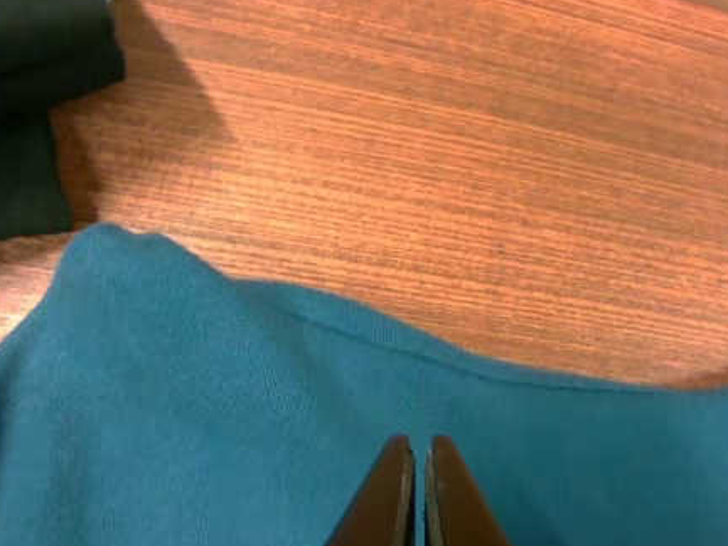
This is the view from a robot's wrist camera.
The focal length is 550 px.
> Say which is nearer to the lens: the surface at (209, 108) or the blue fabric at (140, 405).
That would be the blue fabric at (140, 405).
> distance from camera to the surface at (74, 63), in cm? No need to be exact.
Approximately 18cm.
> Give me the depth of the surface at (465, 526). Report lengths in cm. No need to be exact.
6cm, roughly.
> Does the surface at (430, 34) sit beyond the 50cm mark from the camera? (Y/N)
N.
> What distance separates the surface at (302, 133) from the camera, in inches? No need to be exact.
Somewhere near 8in.
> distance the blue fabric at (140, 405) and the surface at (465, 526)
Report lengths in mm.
About 129mm, straight-line.
